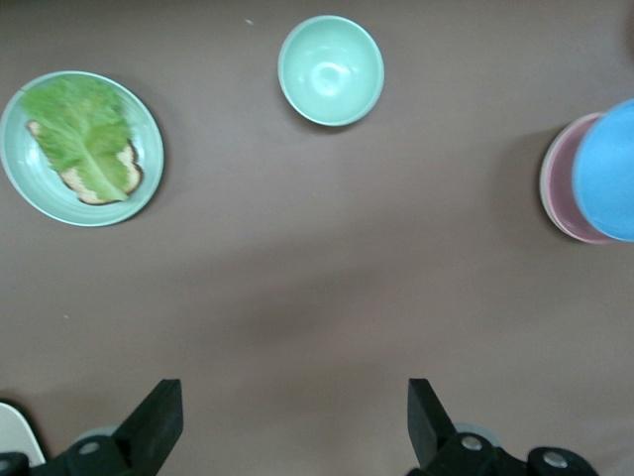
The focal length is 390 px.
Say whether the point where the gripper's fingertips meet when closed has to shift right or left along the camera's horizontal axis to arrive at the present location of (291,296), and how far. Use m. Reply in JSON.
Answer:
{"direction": "left", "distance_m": 0.033}

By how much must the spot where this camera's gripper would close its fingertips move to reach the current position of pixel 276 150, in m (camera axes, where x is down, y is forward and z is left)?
(-0.195, 0.391, 0.052)

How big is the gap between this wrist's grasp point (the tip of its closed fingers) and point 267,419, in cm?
51.5

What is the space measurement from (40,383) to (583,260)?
2.900 feet

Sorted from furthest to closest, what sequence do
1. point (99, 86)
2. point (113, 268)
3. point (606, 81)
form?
point (606, 81) → point (113, 268) → point (99, 86)

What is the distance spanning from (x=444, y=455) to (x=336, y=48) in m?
0.528

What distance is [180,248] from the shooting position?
22.12 inches

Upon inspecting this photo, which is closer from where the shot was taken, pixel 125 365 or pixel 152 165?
pixel 152 165

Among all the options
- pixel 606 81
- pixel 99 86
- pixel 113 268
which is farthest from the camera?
pixel 606 81

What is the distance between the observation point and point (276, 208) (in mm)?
568

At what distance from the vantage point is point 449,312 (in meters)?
0.626

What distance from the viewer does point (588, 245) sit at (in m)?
0.635

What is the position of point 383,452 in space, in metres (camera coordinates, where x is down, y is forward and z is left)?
(0.361, 0.655, -0.109)

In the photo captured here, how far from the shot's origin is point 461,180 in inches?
23.32

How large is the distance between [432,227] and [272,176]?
0.846 feet

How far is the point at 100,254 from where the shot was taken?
1.806 feet

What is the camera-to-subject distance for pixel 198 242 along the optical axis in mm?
564

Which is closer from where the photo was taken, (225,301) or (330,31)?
(330,31)

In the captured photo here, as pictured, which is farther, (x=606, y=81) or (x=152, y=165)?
(x=606, y=81)

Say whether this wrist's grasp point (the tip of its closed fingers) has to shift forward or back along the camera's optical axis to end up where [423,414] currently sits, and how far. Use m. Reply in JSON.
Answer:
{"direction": "back", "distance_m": 0.041}

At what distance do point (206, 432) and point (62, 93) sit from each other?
0.533 m

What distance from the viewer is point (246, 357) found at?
1.968 ft

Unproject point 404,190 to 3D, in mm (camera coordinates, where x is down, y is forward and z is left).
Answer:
(-78, 585, -129)

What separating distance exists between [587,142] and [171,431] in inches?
24.63

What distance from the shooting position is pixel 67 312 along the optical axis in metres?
0.558

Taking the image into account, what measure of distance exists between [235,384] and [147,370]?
0.445ft

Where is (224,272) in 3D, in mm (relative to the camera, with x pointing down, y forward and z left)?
(45, 575, 143)
